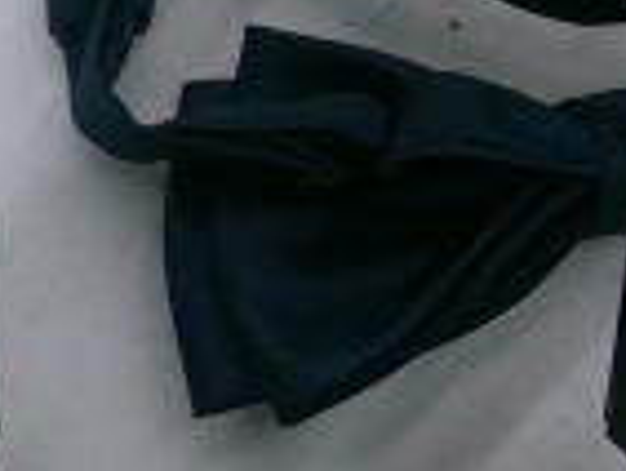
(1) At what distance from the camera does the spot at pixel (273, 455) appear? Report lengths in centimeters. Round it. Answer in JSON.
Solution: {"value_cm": 13}
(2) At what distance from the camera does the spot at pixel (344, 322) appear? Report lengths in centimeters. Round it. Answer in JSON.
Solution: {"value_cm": 11}
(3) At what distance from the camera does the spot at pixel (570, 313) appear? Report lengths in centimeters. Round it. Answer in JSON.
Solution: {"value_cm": 13}
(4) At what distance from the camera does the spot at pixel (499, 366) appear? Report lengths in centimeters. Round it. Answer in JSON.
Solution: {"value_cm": 13}
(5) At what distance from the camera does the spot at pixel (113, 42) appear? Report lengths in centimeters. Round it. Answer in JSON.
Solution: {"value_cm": 14}
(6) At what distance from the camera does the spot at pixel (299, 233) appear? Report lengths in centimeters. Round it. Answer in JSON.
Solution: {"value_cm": 11}
